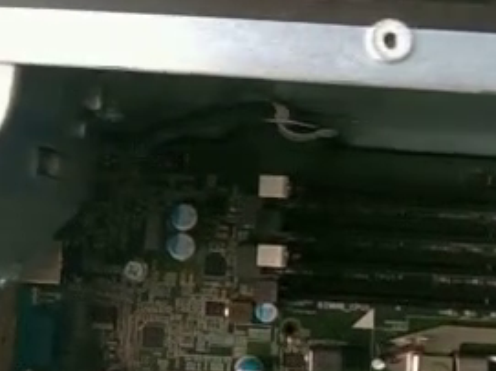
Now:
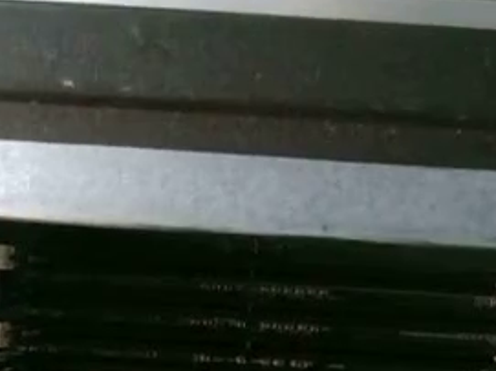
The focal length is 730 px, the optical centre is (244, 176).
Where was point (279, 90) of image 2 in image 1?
moved
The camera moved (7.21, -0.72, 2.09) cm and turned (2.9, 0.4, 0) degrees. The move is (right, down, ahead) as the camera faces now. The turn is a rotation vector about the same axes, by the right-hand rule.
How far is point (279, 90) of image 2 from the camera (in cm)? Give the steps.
Match in image 1: it moved, so can't triangulate
Depth ≈ 6.0 cm
